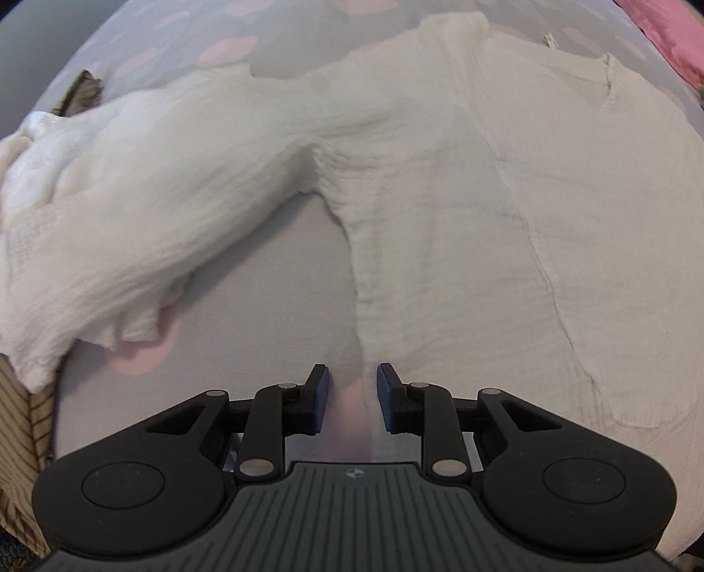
Where along the depth axis is pixel <262, 368>, counting from the camera? Roughly 17.6 cm
Estimate the real-world distance between pixel <305, 480> and pixel <262, 368>. Roughly 12.6 cm
what depth is pixel <196, 228> at Roughly 16.7 cm
How far does pixel <272, 238> lie from the point of view of this shot? Roughly 19.7 cm
Estimate the camera's range to pixel <108, 310>. Roughly 15.3 cm
